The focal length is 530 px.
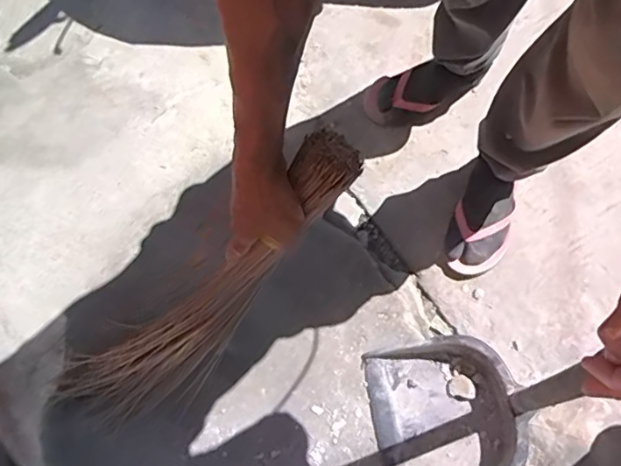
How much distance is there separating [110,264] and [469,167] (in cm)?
68.1

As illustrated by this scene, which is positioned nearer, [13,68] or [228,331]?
[228,331]

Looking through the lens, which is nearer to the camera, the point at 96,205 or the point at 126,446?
the point at 126,446

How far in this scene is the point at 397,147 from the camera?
105.6 cm

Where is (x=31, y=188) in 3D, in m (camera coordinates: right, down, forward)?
(-0.503, -0.080, 0.957)

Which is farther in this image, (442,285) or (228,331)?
(442,285)

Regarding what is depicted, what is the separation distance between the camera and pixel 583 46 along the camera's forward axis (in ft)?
1.813

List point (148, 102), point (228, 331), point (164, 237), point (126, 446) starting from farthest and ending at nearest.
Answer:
point (148, 102) > point (164, 237) > point (126, 446) > point (228, 331)

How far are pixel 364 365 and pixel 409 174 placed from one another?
15.03 inches

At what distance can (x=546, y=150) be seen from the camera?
31.18 inches

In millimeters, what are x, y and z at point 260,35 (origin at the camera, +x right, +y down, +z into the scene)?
(-34, -133, 358)

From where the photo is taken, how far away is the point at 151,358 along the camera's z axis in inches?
27.62

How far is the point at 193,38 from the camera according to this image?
111.3 cm

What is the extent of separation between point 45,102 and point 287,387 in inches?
28.33

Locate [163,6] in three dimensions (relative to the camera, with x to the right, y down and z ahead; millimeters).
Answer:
(-317, -488, 1143)

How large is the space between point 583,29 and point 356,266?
1.733 feet

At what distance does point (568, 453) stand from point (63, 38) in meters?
1.254

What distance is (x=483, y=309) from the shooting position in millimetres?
943

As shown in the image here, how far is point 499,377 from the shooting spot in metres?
0.826

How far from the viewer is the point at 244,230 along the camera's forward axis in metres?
0.521

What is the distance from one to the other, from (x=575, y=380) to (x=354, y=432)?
14.73 inches

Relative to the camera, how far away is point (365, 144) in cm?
105.3

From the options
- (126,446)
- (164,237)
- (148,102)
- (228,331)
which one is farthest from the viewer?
(148,102)
